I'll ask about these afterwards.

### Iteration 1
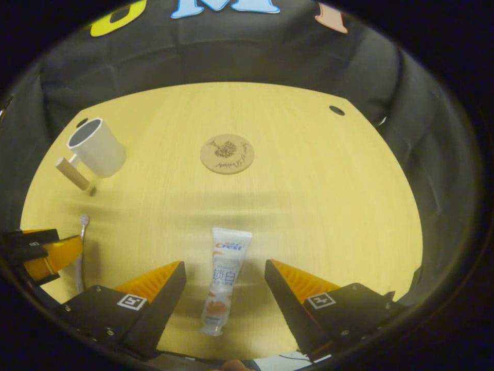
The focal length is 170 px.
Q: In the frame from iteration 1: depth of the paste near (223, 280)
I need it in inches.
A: 6.4 in
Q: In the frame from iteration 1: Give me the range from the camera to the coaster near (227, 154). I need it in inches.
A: 11.6 in

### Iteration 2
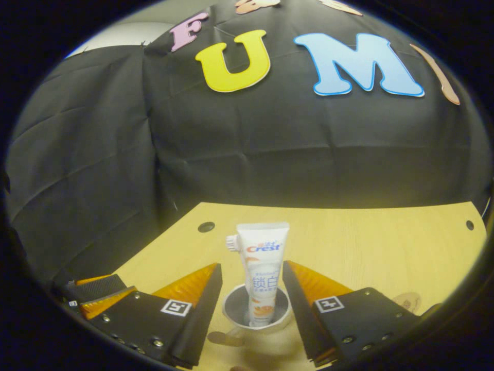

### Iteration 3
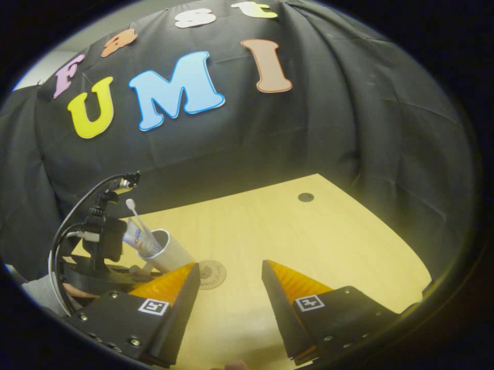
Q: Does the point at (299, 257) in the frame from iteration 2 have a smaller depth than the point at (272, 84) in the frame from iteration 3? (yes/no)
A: Yes
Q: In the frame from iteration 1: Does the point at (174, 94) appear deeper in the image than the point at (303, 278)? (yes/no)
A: Yes
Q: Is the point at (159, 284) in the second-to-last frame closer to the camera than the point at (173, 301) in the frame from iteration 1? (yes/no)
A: No
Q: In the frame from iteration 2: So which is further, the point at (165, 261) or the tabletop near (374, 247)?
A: The point at (165, 261)
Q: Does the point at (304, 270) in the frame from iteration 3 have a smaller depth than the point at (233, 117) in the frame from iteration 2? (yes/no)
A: Yes
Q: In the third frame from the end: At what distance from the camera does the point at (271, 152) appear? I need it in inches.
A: 12.1 in
